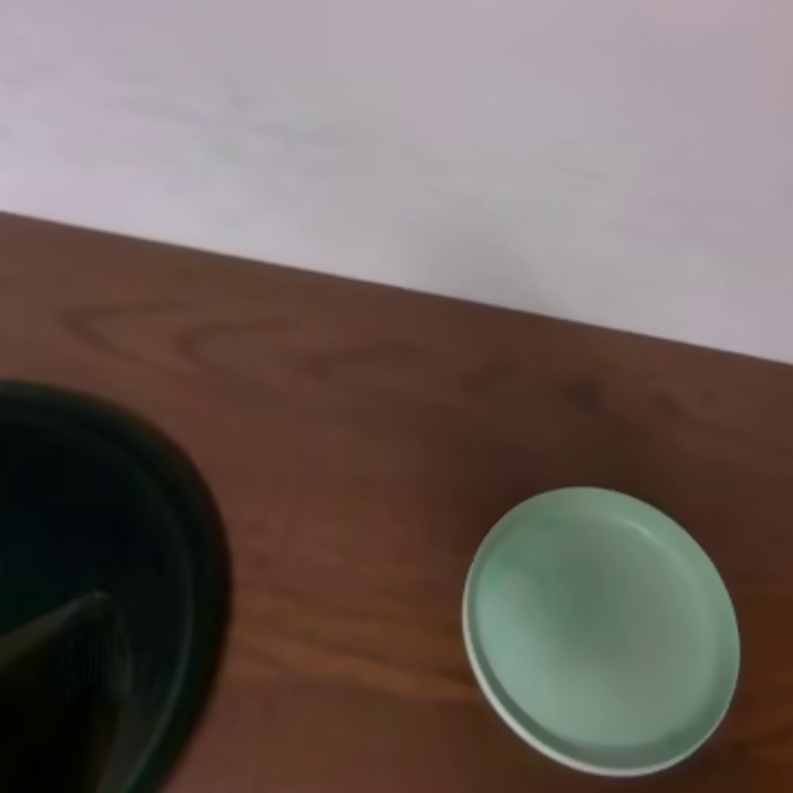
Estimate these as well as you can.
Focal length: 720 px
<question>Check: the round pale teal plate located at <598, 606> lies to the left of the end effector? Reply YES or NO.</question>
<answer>NO</answer>
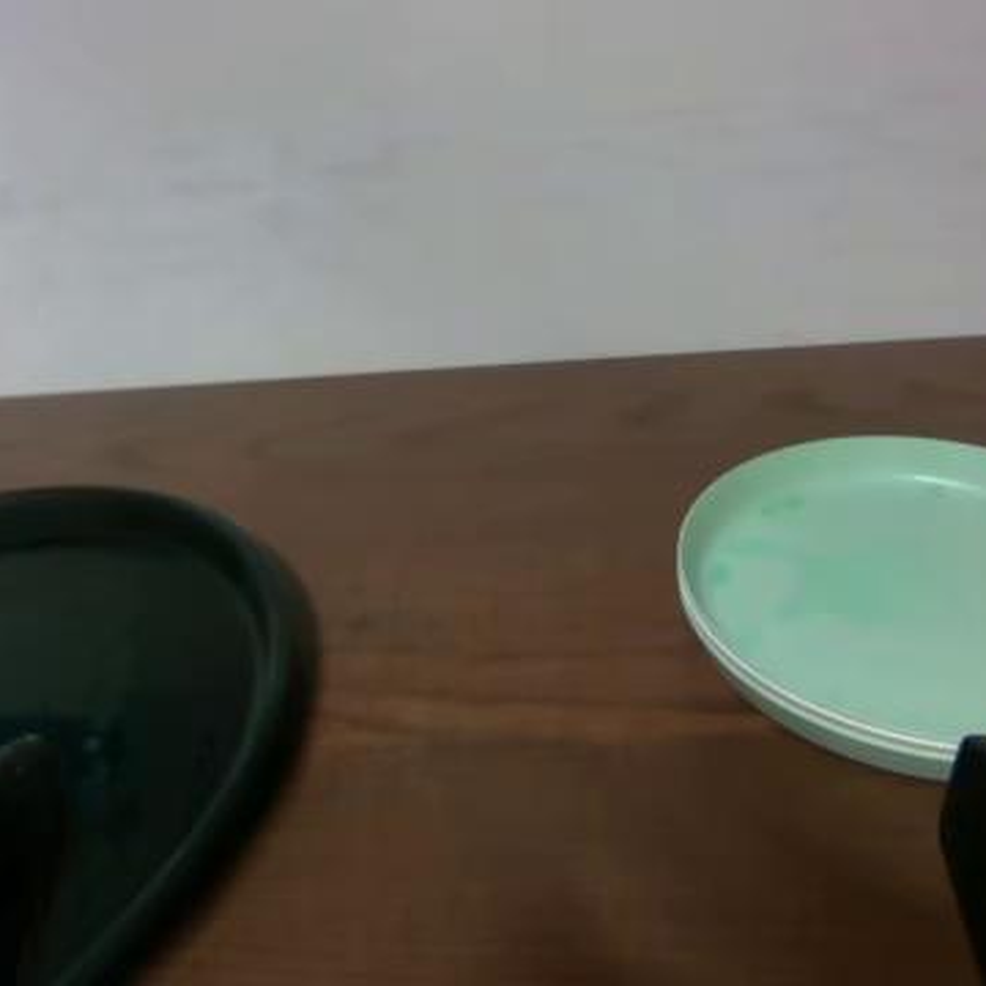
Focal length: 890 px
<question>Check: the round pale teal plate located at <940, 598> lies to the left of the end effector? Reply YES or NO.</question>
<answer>NO</answer>
